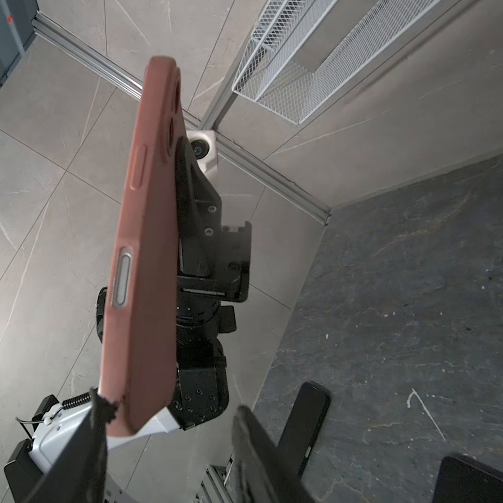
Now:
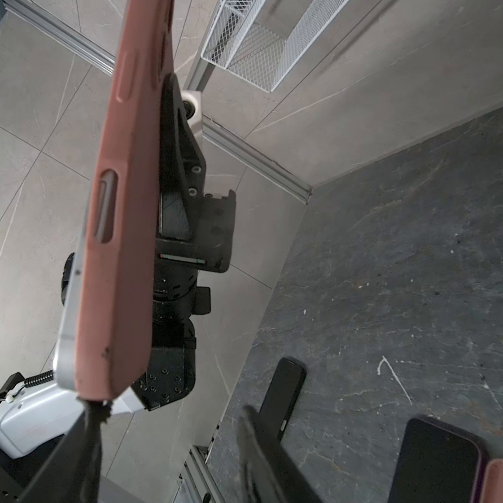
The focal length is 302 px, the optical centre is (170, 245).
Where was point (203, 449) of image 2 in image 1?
[221, 469]
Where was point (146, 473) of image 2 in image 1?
[163, 491]
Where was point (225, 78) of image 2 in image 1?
[249, 104]
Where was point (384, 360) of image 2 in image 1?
[414, 393]
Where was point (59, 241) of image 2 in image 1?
[81, 258]
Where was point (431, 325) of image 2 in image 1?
[463, 362]
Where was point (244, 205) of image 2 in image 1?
[262, 225]
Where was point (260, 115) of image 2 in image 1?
[281, 138]
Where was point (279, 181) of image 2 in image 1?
[297, 201]
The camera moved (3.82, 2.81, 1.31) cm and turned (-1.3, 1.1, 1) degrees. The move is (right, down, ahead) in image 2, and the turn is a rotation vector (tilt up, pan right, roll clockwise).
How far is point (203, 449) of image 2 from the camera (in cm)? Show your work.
Same point in image 1: (221, 469)
Lens distortion: small, but non-square pixels can throw off triangulation
Estimated depth: about 77.3 cm
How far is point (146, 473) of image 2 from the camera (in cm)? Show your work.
Same point in image 1: (163, 491)
Lens distortion: small, but non-square pixels can throw off triangulation
Estimated depth: about 75.4 cm
